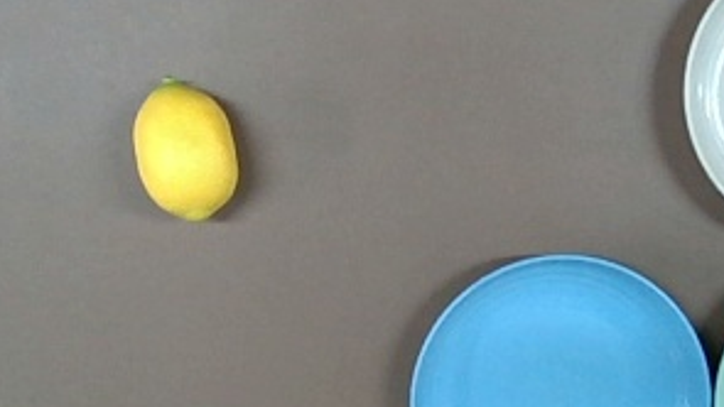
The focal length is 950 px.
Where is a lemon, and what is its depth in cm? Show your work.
Position in the image: (182, 136)
Edges: (173, 78), (196, 218)
Size in the image = √((196 − 173)² + (218 − 78)²) = 142 px
Actual size ≈ 9.0 cm
Distance from the camera = focal length × actual size / size in the image = 950 × 9.0 / 142 = 60.2 cm
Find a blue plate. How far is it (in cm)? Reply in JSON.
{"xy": [558, 393], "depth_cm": 64.3}
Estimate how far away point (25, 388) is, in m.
0.648
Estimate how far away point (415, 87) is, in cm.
63.5
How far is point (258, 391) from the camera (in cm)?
64.8
